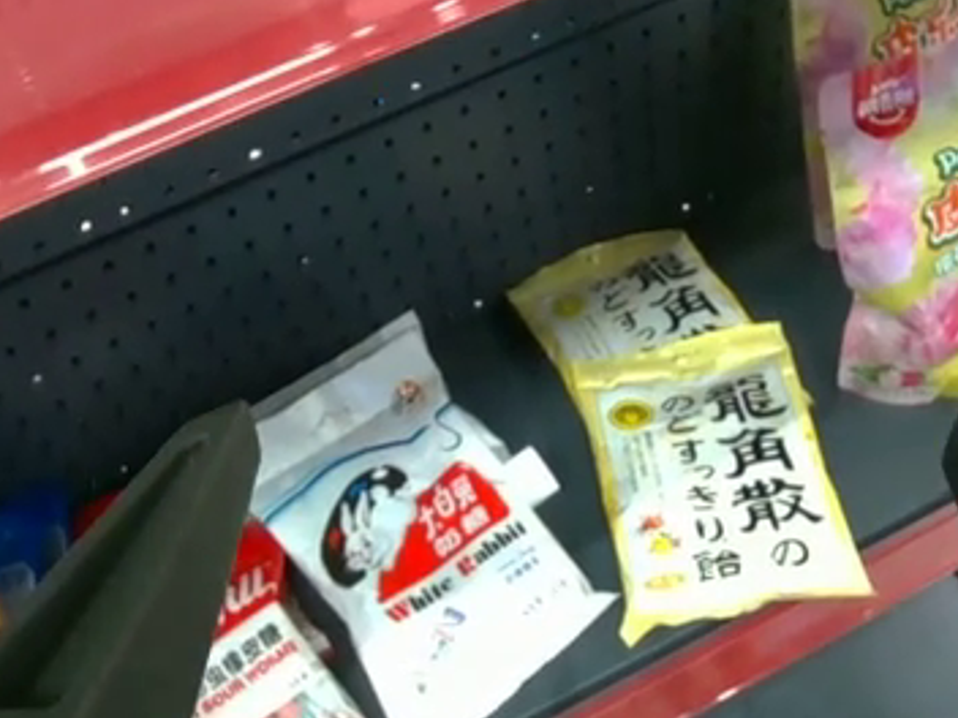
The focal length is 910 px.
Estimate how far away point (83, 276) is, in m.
0.502
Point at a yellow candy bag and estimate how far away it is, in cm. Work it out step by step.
Location: (719, 501)
Endpoints: (604, 502), (820, 456)
Span in the image = sqrt((820 - 604)**2 + (502 - 456)**2) = 221 px
Physical span ~ 12.4 cm
Distance = focal length * physical span / span in the image = 910 * 12.4 / 221 = 51.1 cm
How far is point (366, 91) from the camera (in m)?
0.499
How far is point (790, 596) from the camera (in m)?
0.473
